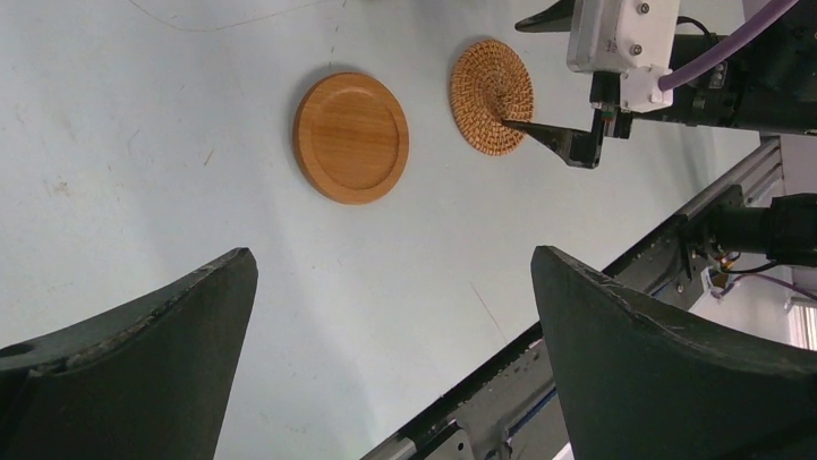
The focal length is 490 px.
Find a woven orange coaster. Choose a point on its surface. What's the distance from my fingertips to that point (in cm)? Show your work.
Where the fingertips would meet: pixel (391, 261), depth ≈ 14.9 cm
Woven orange coaster: pixel (491, 90), depth ≈ 41.4 cm
Forward = object depth − fingertip depth = 41.4 − 14.9 = 26.5 cm
Right of the fingertips ≈ 8.2 cm
Down from the fingertips ≈ -11.1 cm
Total distance = √(forward² + right² + down²) = √(26.5² + 8.2² + (-11.1)²) = 29.9 cm
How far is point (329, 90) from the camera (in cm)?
32.2
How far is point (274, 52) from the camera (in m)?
0.306
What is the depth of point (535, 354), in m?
0.454
